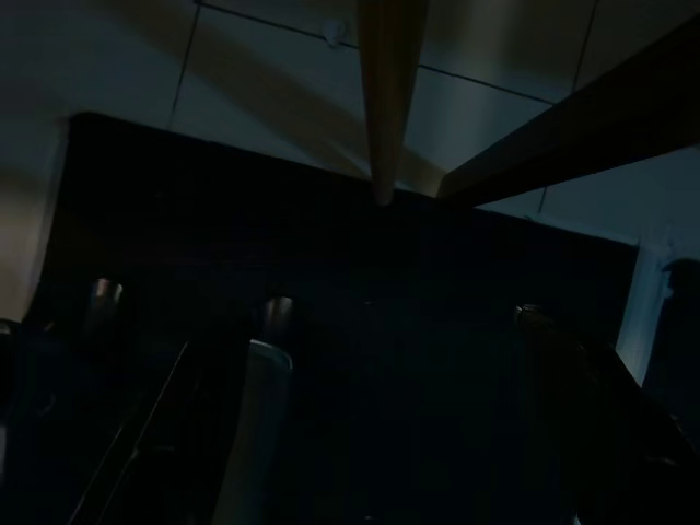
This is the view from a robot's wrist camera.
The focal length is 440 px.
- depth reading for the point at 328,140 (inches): 26.6
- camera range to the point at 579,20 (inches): 27.8
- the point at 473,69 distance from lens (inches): 27.2
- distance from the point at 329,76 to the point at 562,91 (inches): 14.6
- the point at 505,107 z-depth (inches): 27.4
